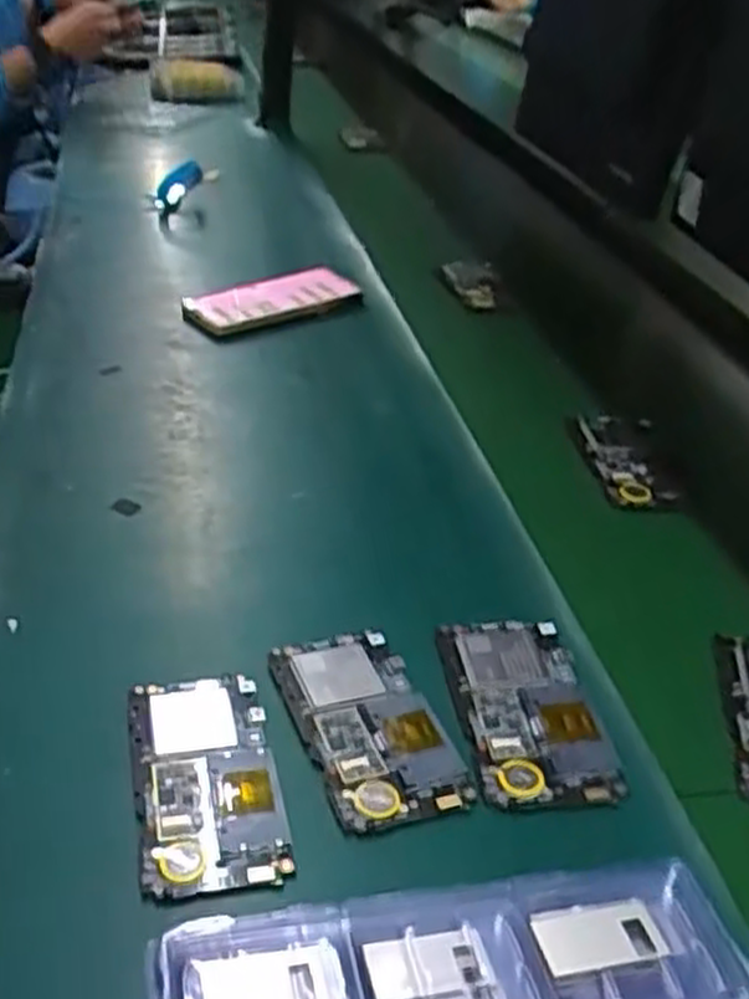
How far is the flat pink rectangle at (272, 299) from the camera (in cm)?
91.0
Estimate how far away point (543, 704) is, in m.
0.477
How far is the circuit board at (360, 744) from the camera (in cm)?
47.7
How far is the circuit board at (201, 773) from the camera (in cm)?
45.3
